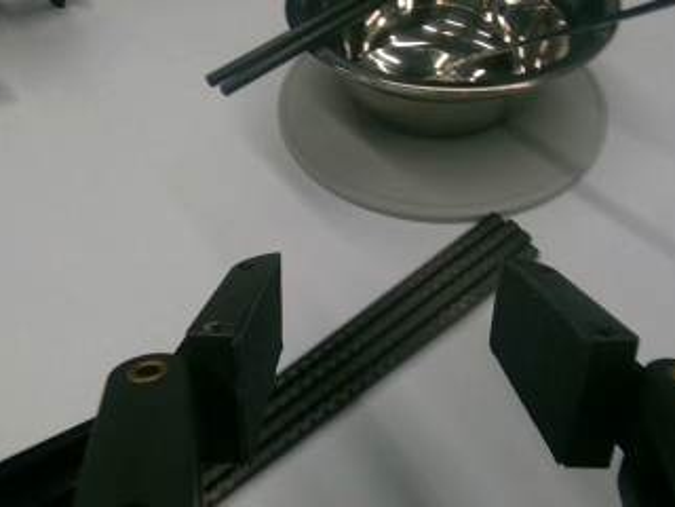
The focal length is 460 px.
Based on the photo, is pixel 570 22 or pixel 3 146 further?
pixel 3 146

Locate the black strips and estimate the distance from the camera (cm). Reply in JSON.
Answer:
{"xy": [393, 326], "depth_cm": 16.0}

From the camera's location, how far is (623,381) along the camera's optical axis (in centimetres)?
6.8

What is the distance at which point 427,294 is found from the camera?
165 mm

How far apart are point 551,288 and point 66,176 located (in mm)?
220

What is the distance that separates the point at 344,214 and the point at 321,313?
1.86 inches

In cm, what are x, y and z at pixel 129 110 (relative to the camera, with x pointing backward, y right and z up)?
(-24.2, -11.0, 7.5)

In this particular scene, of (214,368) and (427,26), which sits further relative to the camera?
(427,26)

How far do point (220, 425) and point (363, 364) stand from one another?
0.085m

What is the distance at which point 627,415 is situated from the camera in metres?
0.068

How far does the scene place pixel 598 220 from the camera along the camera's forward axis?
18.5 cm

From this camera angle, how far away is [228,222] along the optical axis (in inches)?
7.69

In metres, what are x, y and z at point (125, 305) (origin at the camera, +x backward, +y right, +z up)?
(-0.176, -0.081, -0.020)

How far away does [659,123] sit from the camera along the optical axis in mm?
214

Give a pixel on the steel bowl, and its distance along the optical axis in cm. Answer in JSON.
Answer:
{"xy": [456, 64], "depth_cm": 23.0}

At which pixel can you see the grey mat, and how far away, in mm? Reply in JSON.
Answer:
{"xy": [446, 159], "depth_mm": 202}

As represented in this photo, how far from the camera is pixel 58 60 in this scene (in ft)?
0.897

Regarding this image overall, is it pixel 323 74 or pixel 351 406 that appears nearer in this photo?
pixel 351 406

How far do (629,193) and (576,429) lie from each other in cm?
15.8

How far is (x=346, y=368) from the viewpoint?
0.500 ft

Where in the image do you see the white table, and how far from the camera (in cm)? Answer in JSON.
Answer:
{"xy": [55, 212], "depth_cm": 20.5}
